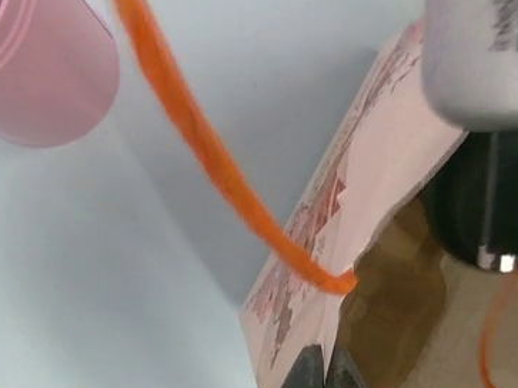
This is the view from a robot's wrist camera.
Laterally, the pink holder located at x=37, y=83 lies away from the gripper tips by 142 millimeters to the left.
The fingertips would come level with the pink holder after a forward move of 158 millimeters.
